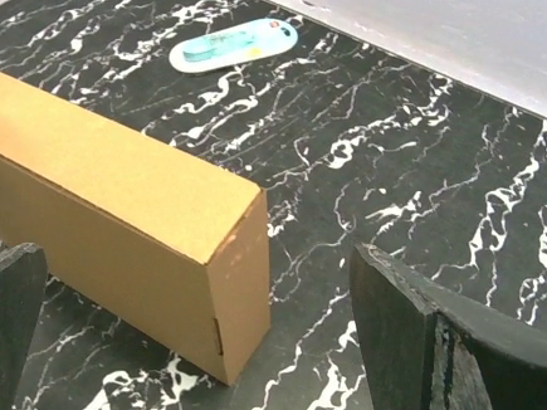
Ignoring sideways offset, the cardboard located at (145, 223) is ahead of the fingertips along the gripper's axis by 0.10m.
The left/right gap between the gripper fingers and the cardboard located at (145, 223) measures 0.03m to the left.
